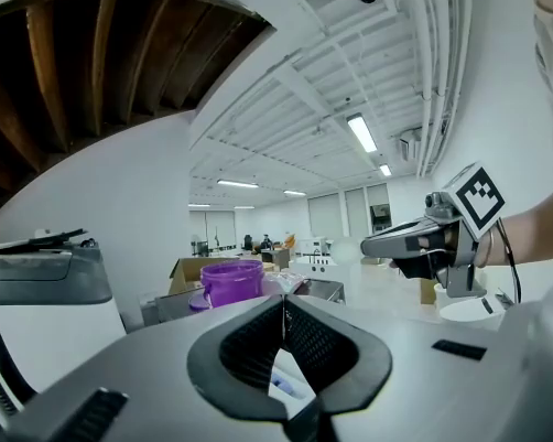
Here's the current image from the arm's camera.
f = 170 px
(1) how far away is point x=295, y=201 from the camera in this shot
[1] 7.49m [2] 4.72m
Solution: 2
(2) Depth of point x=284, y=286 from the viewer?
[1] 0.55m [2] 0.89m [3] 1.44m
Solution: 1
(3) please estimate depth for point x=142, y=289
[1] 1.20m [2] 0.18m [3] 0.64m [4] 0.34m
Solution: 1
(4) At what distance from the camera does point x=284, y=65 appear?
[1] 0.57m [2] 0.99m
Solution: 2
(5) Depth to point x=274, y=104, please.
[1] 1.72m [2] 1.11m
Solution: 1
